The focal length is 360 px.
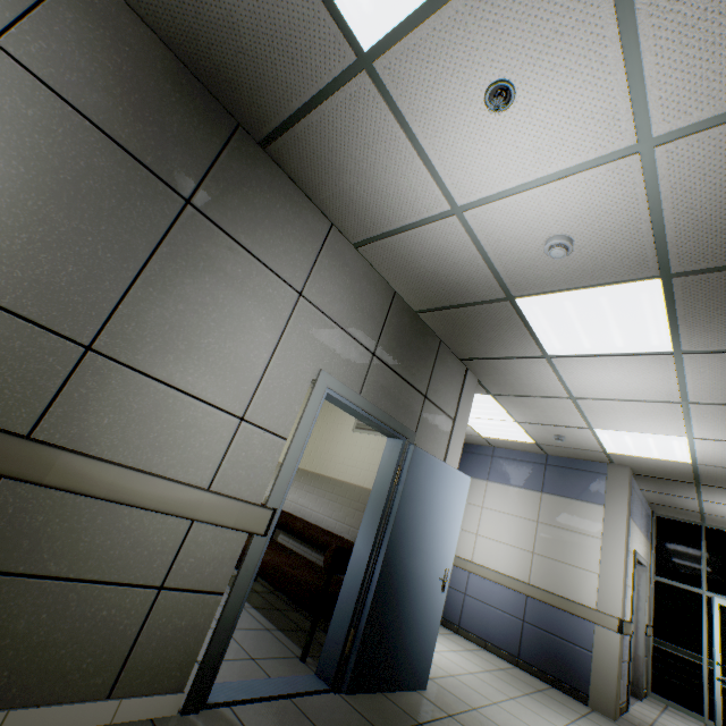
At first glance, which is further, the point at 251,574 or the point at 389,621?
the point at 389,621

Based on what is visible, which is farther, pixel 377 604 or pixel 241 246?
pixel 377 604

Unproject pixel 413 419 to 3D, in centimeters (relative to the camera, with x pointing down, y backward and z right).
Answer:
(57, -371, 52)

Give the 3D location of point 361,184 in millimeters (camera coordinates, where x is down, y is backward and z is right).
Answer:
(-1224, -2486, -12)

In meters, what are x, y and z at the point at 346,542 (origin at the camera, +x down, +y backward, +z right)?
(2.14, -4.32, -0.20)

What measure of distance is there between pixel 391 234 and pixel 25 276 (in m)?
2.21

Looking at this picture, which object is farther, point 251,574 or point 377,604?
point 377,604

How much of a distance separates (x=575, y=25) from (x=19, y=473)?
9.69 feet

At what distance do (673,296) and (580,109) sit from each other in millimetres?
1563

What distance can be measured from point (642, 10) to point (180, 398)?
2684mm

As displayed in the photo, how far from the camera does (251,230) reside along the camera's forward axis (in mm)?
2438

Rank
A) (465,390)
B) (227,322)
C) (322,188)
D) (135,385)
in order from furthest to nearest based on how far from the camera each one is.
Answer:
(465,390), (322,188), (227,322), (135,385)

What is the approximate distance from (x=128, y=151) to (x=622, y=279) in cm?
313

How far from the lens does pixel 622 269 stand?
2416 millimetres

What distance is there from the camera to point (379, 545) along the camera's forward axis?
3242 millimetres

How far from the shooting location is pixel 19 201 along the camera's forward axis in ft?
5.32

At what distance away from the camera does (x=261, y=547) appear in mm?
2410

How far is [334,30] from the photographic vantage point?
1.72 metres

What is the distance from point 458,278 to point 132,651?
320cm

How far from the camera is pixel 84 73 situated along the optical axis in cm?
180

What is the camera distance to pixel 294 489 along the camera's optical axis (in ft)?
18.1

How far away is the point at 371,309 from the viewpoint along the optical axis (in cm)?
328

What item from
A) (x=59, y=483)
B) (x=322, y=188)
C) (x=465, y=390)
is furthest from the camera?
(x=465, y=390)
